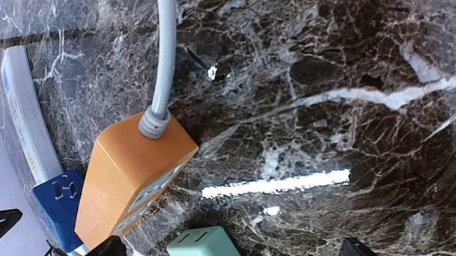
Question: Sharing only one half of the picture, right or left, which half would mostly show the blue plug?
Answer: left

Question: From the camera's point of view, which way should the gripper move to reach the white power strip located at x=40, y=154, left or right?
Answer: left

Question: In a horizontally flipped copy of this photo, which side would the cube located at x=205, y=255 be on compared with the blue plug, right or left?
Answer: left

Question: Treating the picture as a map oriented with south at the top, which is further south: the blue plug or the white power strip?
Answer: the white power strip

Question: To correct an aim that landed on the white power strip when the cube located at x=205, y=255 was the target, which way in the image should it move, right or left?
Answer: right

Question: If the cube located at x=205, y=255 were moved to exactly where the white power strip is, would it look smaller in the photo?
Answer: yes

